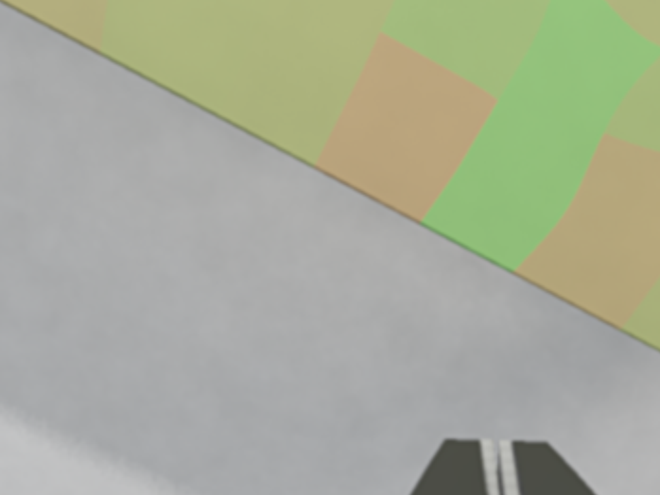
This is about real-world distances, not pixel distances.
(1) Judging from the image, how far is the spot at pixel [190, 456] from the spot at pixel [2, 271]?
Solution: 38.9 centimetres
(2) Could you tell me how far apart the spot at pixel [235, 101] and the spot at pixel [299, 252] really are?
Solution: 68.2 centimetres
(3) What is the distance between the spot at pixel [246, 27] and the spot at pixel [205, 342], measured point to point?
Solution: 81.0 centimetres
